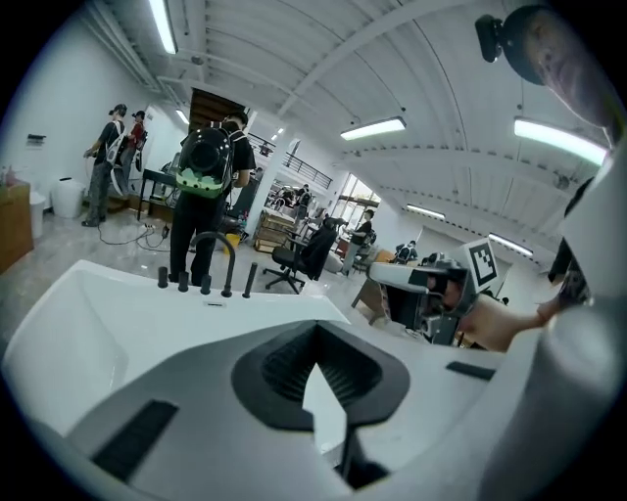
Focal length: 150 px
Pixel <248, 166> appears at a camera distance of 95 cm.
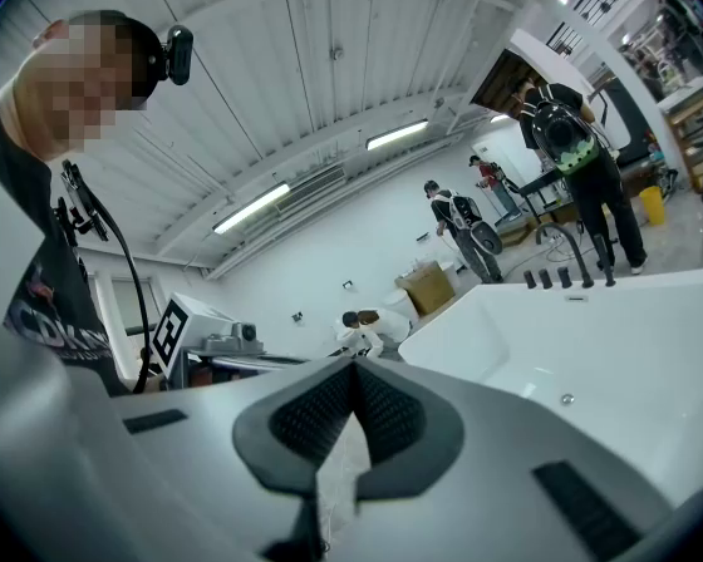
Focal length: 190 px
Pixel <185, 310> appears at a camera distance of 16 cm.
